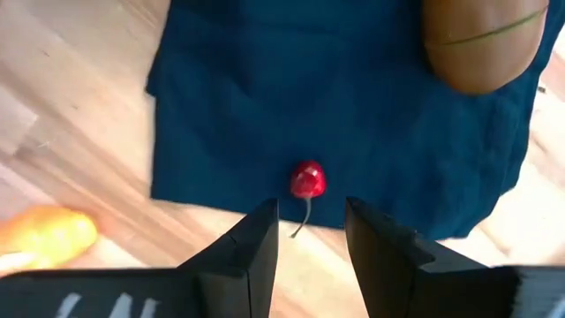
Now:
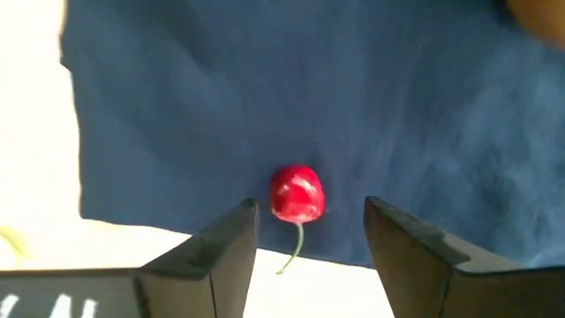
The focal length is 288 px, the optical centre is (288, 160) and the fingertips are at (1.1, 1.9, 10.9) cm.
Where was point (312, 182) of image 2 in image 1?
[318, 171]
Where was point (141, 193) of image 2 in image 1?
[199, 180]
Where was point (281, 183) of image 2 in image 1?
[297, 172]
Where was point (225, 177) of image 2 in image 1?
[258, 169]
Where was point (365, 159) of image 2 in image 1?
[350, 157]
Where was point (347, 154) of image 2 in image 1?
[339, 153]
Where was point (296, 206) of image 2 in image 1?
[307, 186]
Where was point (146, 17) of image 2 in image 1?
[214, 62]
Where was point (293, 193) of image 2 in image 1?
[305, 178]
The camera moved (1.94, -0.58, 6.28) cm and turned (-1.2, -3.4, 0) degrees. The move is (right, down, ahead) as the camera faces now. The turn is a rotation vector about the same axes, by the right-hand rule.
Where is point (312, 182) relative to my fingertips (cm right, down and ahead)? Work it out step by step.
Match in image 1: (318, 171)
Lens distortion: small
With the camera's turn undone = (318, 171) rotated by (1.2, 3.4, 0) degrees = (335, 165)
Shift in x = 335 − 312 = 23 px
Pixels from centre = 335 − 288 = 47 px
Depth = (focal length × move right − pixels from centre × move ahead) ÷ shift = (288 × 1.94 − 47 × 6.28) ÷ 23 = (558.72 − 295.16) ÷ 23 = 263.56 ÷ 23 = 11.5 cm
Right of the camera = (x − centre x) × depth ÷ focal length = (312 − 288) × 11.5 ÷ 288 = 1.0 cm
Down from the camera = (y − centre y) × depth ÷ focal length = (182 − 160) × 11.5 ÷ 288 = 0.9 cm
From the fingertips = (right, down, depth) − fingertips = (1.0, 0.9, 11.5) − (1.1, 1.9, 10.9) = (-0.1, -1.0, 0.6) cm
Would the fingertips close on that exact spot? maybe
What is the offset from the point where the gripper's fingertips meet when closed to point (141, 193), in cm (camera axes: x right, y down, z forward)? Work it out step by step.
Match in image 1: (199, 180)
Lens distortion: small
With the camera's turn undone = (199, 180) rotated by (1.2, 3.4, 0) degrees = (218, 174)
Shift in x = 218 − 141 = 77 px
Pixels from centre = 218 − 288 = -70 px
Depth = (focal length × move right − pixels from centre × move ahead) ÷ shift = (288 × 1.94 − (-70) × 6.28) ÷ 77 = (558.72 − (-439.6)) ÷ 77 = 998.32 ÷ 77 = 13.0 cm
Right of the camera = (x − centre x) × depth ÷ focal length = (141 − 288) × 13.0 ÷ 288 = -6.6 cm
Down from the camera = (y − centre y) × depth ÷ focal length = (193 − 160) × 13.0 ÷ 288 = 1.5 cm
From the fingertips = (right, down, depth) − fingertips = (-6.6, 1.5, 13.0) − (1.1, 1.9, 10.9) = (-7.7, -0.4, 2.1) cm
Would the fingertips close on that exact spot? no
